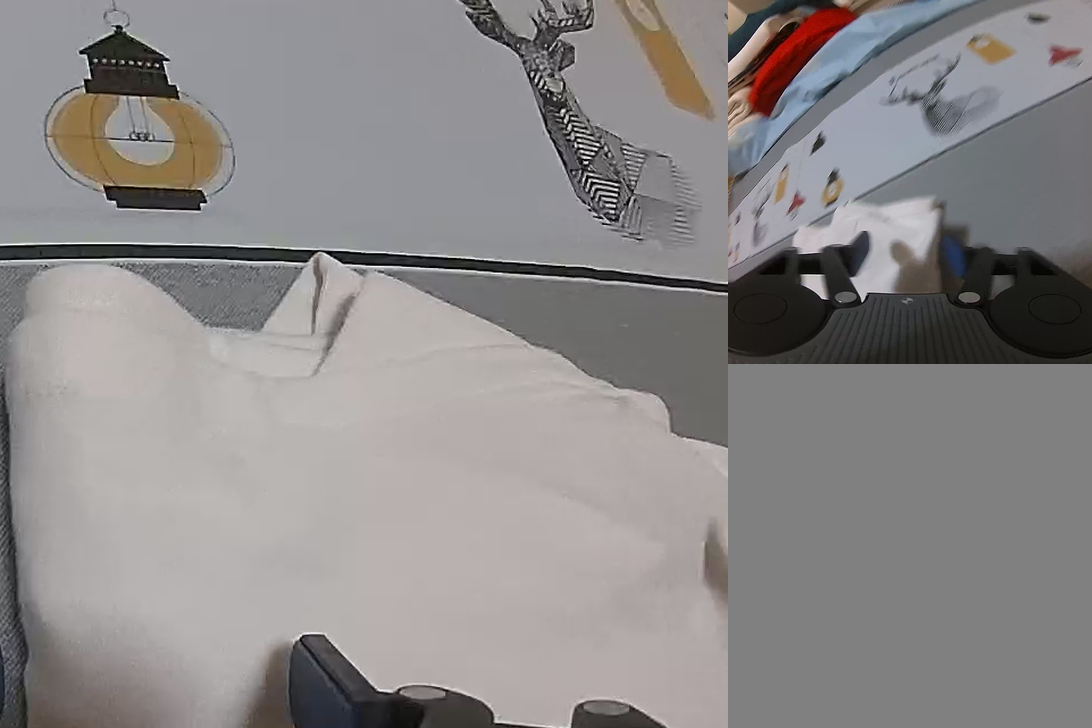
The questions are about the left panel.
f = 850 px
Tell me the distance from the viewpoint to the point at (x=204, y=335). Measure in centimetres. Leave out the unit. 22.0
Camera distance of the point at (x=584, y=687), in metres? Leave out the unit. 0.224
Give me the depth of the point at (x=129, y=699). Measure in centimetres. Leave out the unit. 16.8
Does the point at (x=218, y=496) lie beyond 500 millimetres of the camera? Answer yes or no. No.
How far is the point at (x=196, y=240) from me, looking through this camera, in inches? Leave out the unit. 10.4
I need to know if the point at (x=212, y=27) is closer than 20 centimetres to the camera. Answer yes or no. No.
